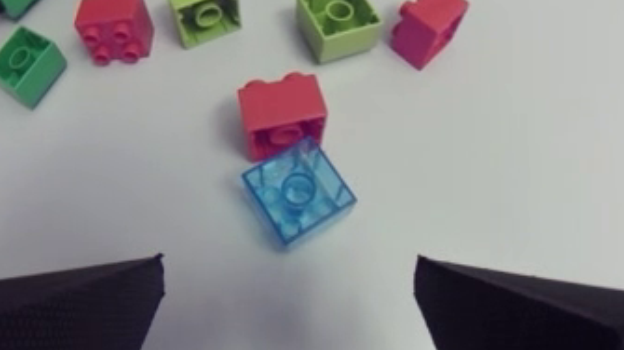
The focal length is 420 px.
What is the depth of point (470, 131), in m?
0.193
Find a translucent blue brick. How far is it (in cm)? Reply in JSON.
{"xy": [297, 187], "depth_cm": 15.7}
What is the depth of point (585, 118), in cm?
19.9
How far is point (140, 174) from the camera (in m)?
0.179
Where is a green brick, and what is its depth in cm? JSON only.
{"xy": [334, 10], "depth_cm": 19.6}
